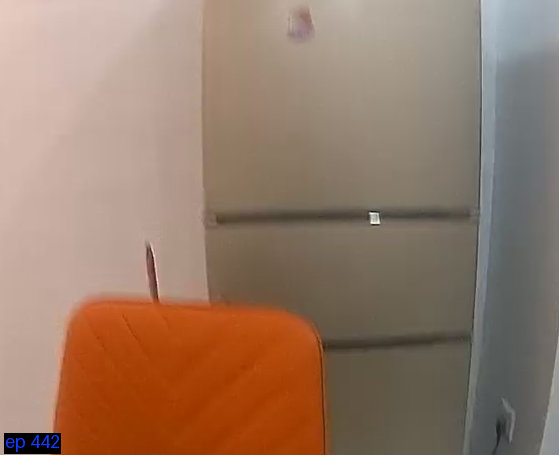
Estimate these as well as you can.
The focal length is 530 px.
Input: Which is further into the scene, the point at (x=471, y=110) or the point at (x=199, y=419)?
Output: The point at (x=471, y=110)
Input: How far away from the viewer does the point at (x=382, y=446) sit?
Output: About 103.7 centimeters
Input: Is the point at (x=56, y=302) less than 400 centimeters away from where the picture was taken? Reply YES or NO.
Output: YES
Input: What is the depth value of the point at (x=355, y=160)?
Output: About 96.0 centimeters
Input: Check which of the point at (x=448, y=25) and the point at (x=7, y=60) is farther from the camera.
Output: The point at (x=7, y=60)
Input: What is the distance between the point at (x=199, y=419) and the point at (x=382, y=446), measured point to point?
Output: About 61.2 centimeters
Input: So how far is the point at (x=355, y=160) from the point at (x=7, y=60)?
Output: About 115.5 centimeters
